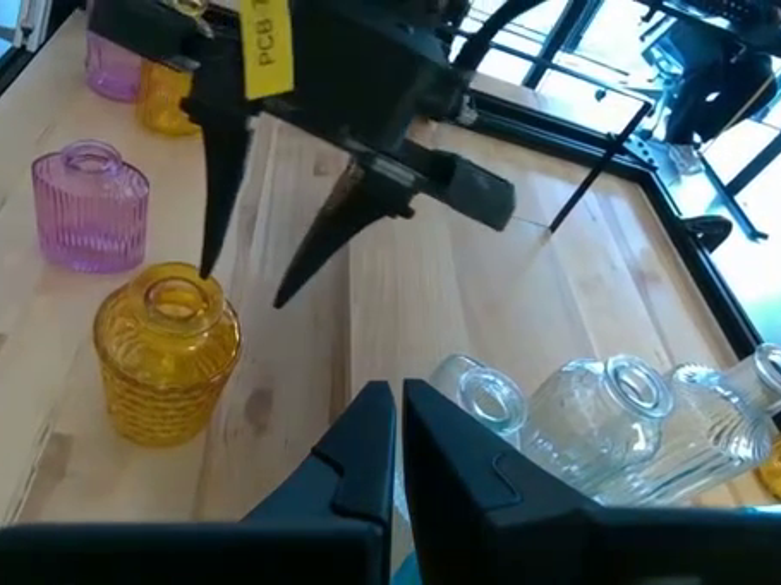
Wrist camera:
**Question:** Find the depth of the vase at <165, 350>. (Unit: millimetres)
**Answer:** Approximately 262 mm.

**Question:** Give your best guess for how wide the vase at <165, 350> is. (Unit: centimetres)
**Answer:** That'd be about 6.8 cm.

